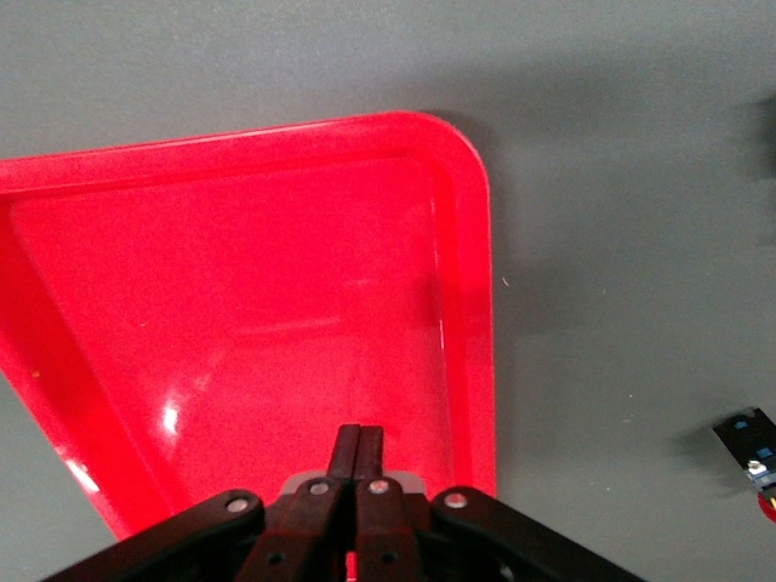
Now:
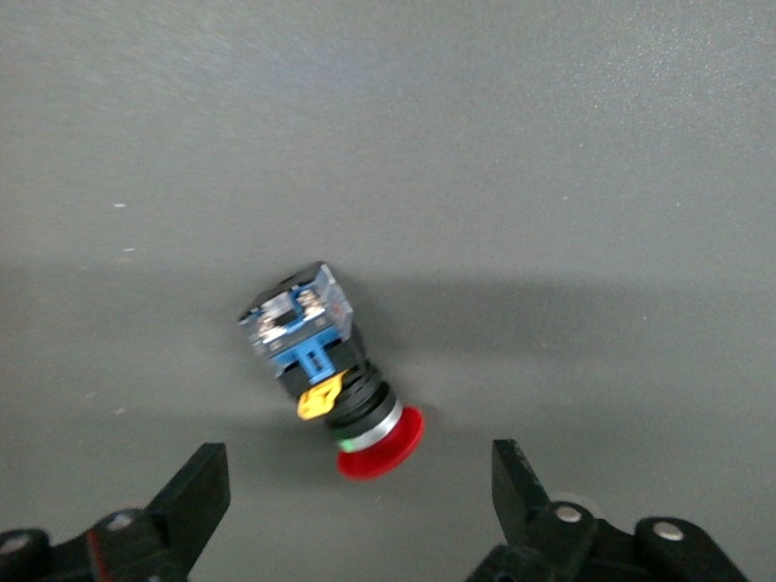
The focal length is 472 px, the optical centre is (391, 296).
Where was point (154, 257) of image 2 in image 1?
[647, 423]
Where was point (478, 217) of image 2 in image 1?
out of view
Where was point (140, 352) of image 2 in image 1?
[627, 468]
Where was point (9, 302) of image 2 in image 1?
[554, 454]
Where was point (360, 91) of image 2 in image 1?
out of view
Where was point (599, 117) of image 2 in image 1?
out of view
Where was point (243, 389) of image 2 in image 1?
[689, 479]
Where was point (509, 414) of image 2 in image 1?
out of view
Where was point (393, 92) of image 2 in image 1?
out of view
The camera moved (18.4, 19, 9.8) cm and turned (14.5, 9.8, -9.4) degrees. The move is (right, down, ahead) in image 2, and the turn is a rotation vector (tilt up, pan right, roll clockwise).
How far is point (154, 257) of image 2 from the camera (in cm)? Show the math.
Match in image 1: (647, 423)
Lens distortion: small
Corrected for the turn = (647, 423) rotated by (-14.5, -9.8, 9.4) degrees = (539, 585)
Disparity in x = 539 - 154 = 385 px
Pixels from centre = 539 - 391 = 148 px
Depth = (focal length * move right - pixels from centre * move ahead) / disparity = (472 * 18.4 - 148 * 9.8) / 385 = (8684.8 - 1450.4) / 385 = 7234.4 / 385 = 18.8 cm
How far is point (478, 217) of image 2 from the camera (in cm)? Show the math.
Match in image 1: out of view, so can't triangulate
Depth: about 18.8 cm
